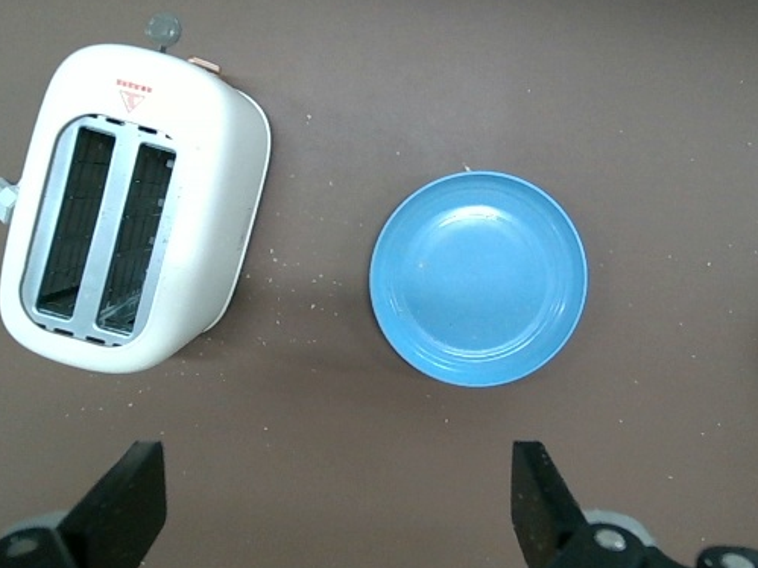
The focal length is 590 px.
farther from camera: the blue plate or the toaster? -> The blue plate.
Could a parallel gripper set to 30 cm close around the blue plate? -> yep
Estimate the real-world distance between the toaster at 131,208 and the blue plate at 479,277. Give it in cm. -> Around 30.9 cm.
